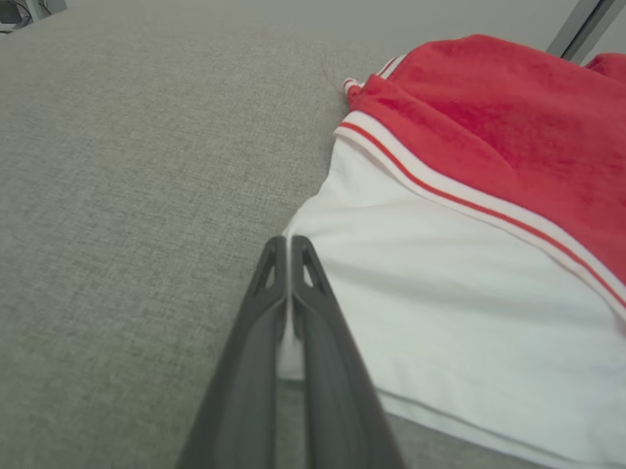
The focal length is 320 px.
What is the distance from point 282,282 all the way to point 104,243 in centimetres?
8.2

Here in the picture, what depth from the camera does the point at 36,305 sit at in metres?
0.102

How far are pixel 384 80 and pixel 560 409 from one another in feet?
0.542

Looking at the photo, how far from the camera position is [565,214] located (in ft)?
0.462

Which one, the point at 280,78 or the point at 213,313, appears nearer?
the point at 213,313

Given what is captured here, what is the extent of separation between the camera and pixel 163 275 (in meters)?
0.116

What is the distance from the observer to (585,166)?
15.3cm

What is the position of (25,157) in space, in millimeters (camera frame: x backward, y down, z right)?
(-140, -36, -137)

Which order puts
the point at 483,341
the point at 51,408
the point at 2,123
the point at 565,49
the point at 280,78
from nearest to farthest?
1. the point at 51,408
2. the point at 483,341
3. the point at 2,123
4. the point at 280,78
5. the point at 565,49

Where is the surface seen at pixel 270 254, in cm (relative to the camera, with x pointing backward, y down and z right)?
(-9.4, 0.6, -1.2)

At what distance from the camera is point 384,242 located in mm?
125

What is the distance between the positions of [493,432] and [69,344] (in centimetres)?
13.6

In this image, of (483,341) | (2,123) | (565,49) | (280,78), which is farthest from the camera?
(565,49)

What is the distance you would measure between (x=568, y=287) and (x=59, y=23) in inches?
15.72

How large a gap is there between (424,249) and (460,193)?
0.128ft

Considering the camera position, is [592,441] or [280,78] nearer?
[592,441]

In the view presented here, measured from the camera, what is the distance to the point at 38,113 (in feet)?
0.529

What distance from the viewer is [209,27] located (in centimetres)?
27.0

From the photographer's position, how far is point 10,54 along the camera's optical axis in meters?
0.206

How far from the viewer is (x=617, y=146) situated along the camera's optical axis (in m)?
0.153

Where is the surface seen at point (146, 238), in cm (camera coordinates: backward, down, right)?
(-12.4, 0.2, -6.6)

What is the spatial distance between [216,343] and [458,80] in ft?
0.614

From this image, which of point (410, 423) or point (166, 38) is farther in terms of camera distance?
point (166, 38)
